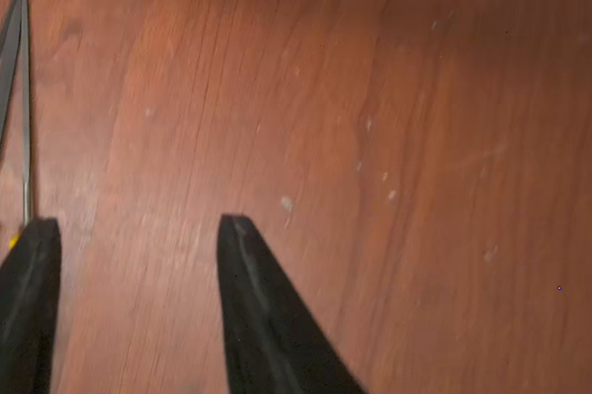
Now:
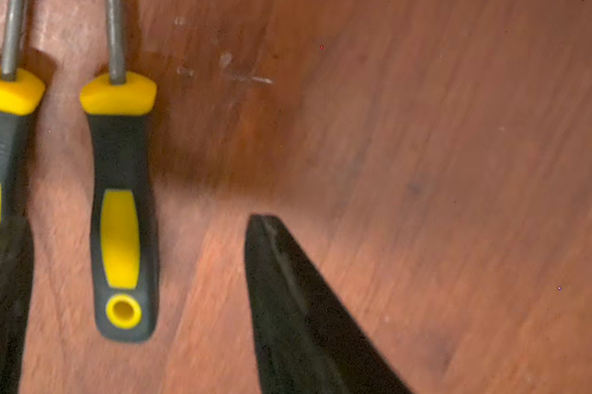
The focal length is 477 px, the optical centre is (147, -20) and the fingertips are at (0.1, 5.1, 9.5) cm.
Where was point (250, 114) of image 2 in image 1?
[91, 256]
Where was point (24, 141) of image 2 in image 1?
out of view
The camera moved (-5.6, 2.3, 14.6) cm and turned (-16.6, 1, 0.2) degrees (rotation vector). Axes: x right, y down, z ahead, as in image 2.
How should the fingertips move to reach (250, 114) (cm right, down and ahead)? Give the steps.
Match in image 1: (91, 256)
Lens distortion: small
Corrected for the turn = (91, 256) rotated by (16.6, -1, -0.2) degrees = (90, 95)
Shift in x = 90 − 250 = -160 px
Pixels from centre = 90 − 147 = -57 px
Depth = (focal length × move right − pixels from centre × move ahead) ÷ shift = (477 × (-5.6) − (-57) × 14.6) ÷ (-160) = (-2671.2 − (-832.2)) ÷ (-160) = -1839 ÷ (-160) = 11.5 cm
Right of the camera ≈ 2.5 cm
Down from the camera ≈ 3.0 cm
Offset = (right, down, depth) − fingertips = (2.5, 3.0, 11.5) − (0.1, 5.1, 9.5) = (2.4, -2.1, 2.0) cm
Between the fingers? no
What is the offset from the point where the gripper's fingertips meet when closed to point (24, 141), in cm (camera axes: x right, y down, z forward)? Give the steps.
Match in image 1: out of view, so can't triangulate
Estimated depth ≈ 11.5 cm
Right of the camera ≈ -3.0 cm
Down from the camera ≈ 3.6 cm
Offset = (right, down, depth) − fingertips = (-3.0, 3.6, 11.5) − (0.1, 5.1, 9.5) = (-3.1, -1.5, 2.0) cm
Between the fingers? no
